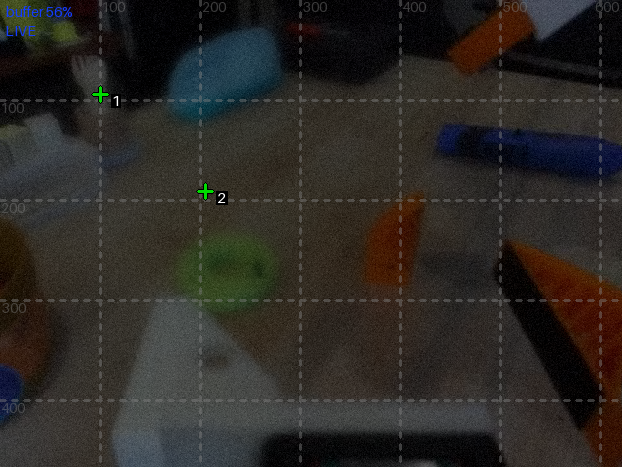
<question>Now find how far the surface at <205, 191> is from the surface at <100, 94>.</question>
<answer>0.190 m</answer>
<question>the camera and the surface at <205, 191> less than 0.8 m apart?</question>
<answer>Yes</answer>
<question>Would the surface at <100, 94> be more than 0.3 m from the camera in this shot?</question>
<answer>Yes</answer>
